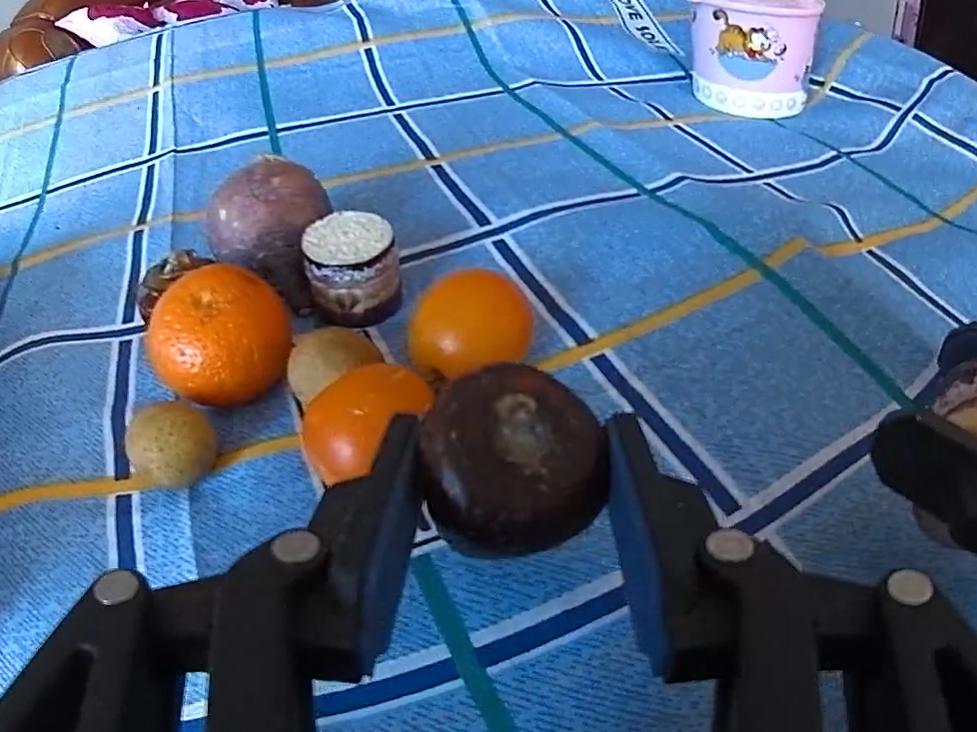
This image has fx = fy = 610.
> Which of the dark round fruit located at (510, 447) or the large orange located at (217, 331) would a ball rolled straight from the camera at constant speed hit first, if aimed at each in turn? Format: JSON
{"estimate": "the dark round fruit"}
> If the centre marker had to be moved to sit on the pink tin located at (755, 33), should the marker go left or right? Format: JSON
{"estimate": "right"}
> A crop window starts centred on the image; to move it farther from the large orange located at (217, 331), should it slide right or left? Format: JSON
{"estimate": "right"}
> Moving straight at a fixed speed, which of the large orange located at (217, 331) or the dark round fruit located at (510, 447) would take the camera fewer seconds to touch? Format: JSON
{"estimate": "the dark round fruit"}
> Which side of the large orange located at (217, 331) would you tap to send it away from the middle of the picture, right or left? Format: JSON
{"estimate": "right"}
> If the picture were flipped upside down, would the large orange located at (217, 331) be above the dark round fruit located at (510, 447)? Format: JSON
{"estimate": "no"}
